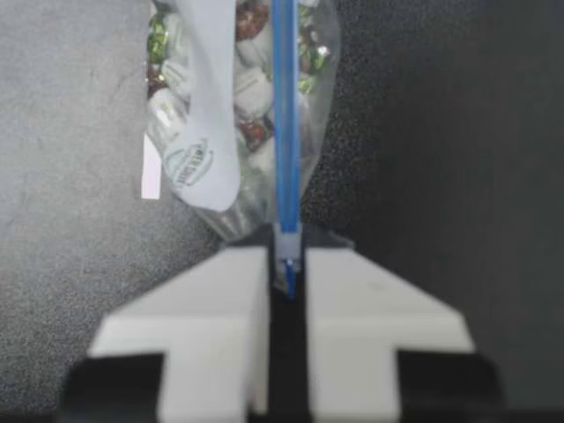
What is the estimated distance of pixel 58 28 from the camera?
0.744ft

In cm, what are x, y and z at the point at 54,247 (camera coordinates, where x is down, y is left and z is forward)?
(1.1, 9.2, 23.0)

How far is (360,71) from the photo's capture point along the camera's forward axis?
9.85 inches

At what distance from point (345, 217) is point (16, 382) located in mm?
155

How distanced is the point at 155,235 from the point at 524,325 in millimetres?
180

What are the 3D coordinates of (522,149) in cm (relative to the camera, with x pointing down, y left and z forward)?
(-3.3, -11.5, 26.6)

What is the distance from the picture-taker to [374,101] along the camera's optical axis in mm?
252

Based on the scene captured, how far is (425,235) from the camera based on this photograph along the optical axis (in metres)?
0.260

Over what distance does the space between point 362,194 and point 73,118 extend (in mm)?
128

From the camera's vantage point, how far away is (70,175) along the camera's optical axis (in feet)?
0.752

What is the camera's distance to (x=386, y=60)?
0.252 metres

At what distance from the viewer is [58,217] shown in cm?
23.0

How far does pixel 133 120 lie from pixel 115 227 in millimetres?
45

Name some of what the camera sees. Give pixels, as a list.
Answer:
- small pale slider (286, 242)

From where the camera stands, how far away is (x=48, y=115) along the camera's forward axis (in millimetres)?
227
